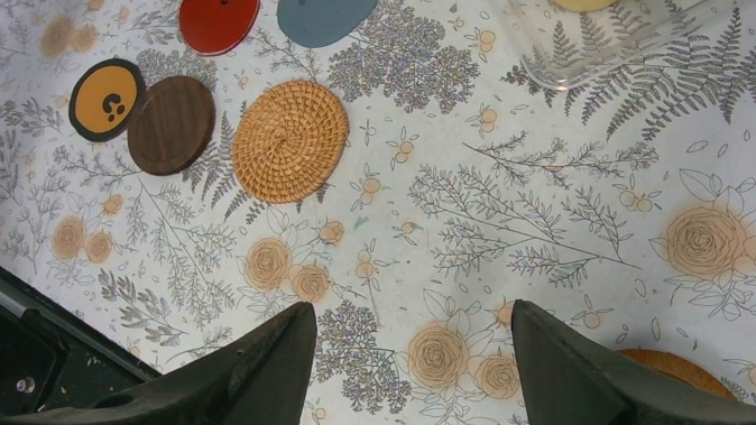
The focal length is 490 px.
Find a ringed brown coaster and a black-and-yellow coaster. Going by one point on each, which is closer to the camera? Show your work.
Ringed brown coaster: at (293, 127), depth ≈ 37.2 cm
Black-and-yellow coaster: at (108, 90), depth ≈ 44.8 cm
Comparison: 37.2 < 44.8
Answer: ringed brown coaster
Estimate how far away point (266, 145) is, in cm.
37.6
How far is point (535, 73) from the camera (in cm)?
32.4
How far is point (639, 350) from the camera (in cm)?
27.3
